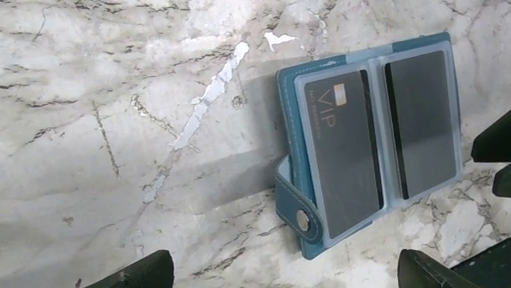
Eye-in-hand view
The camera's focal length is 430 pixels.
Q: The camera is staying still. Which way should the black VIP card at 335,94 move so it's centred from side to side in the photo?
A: Left
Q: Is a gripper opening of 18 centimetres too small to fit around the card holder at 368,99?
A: No
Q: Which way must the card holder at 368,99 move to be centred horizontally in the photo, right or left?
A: Left
